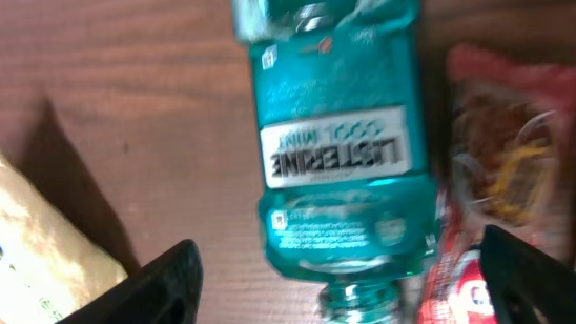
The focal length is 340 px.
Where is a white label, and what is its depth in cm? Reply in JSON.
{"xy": [350, 146], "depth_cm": 12.2}
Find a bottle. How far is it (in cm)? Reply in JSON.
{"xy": [327, 5], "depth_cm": 12.6}
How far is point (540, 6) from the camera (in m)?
0.140
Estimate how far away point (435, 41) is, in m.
0.151
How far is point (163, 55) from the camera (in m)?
0.190
